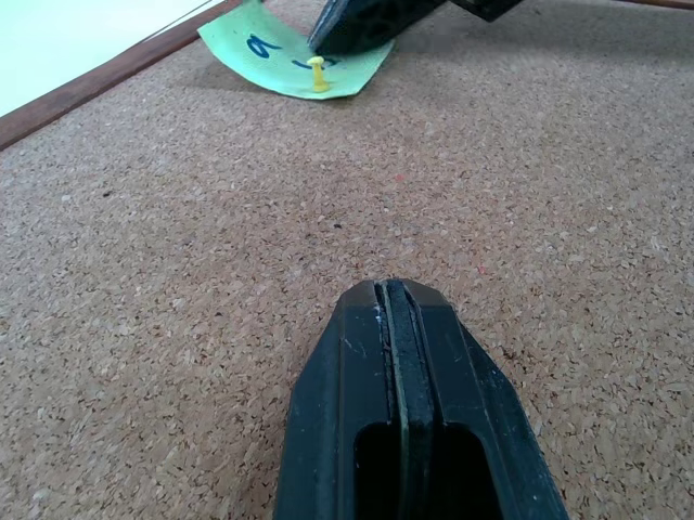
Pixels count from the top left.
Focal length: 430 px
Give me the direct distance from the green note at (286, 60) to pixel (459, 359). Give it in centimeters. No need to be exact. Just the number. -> 17
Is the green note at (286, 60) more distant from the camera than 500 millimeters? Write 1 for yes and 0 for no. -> 0
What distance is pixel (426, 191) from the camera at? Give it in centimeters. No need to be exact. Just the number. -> 14
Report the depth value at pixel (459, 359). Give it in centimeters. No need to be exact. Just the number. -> 7
